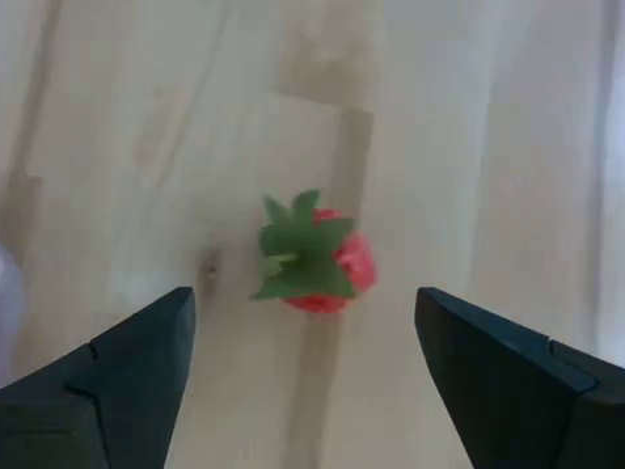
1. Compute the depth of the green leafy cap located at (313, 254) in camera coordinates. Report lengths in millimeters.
around 131 millimeters
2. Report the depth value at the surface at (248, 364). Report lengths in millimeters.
around 141 millimeters
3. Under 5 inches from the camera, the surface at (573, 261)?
no
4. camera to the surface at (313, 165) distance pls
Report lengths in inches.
around 6.0 inches
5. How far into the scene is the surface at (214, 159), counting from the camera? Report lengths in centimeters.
around 14.6 centimeters
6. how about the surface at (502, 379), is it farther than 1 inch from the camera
yes
